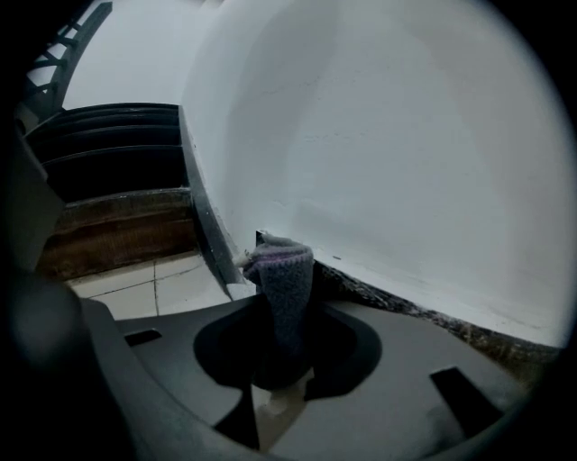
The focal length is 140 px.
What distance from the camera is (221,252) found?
0.216 m

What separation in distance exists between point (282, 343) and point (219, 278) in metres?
0.162

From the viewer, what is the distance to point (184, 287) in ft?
0.640

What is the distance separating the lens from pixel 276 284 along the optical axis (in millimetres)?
82

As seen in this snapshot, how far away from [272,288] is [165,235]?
0.326m

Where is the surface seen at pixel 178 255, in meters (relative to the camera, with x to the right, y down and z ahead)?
(-0.266, 0.078, 0.271)

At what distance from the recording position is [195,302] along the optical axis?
0.173 metres

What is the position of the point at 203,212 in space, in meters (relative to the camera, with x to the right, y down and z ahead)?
(-0.175, -0.021, 0.249)

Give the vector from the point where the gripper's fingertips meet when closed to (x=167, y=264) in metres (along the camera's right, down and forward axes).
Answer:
(-0.267, 0.040, 0.130)

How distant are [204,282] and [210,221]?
0.117 meters

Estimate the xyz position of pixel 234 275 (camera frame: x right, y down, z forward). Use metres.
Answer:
(-0.087, 0.084, 0.202)

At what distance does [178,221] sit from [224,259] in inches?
6.95

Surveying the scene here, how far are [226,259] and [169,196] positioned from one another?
20.8cm

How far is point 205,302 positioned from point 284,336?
16.2 centimetres

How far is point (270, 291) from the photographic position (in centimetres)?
8.3

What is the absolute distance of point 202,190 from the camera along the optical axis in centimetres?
27.9

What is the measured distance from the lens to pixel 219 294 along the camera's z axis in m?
0.195

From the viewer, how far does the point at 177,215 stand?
265 mm

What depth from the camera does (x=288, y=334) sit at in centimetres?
8.9
